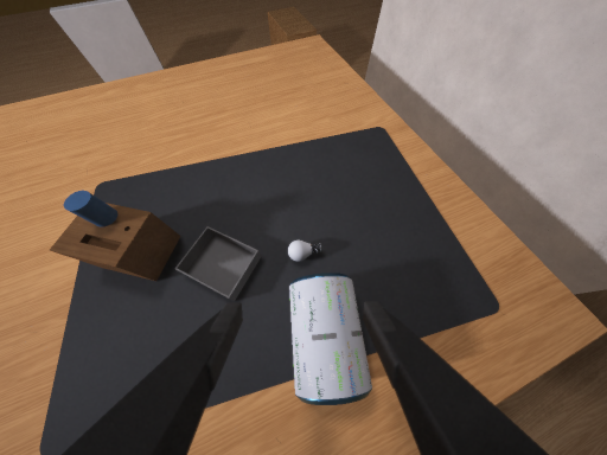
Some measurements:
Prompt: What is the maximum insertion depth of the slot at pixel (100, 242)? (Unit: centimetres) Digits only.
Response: 0.8

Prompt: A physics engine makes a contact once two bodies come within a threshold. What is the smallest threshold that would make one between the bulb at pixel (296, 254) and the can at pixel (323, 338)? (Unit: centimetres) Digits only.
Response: 3.4

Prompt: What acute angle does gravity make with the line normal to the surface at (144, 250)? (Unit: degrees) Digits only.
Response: 90

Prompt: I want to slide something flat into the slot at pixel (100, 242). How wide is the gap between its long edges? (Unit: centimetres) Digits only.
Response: 1.1

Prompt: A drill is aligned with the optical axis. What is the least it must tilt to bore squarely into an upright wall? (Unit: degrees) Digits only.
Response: 63

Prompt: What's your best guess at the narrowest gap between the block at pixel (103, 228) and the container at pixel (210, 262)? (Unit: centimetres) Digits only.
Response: 3.2

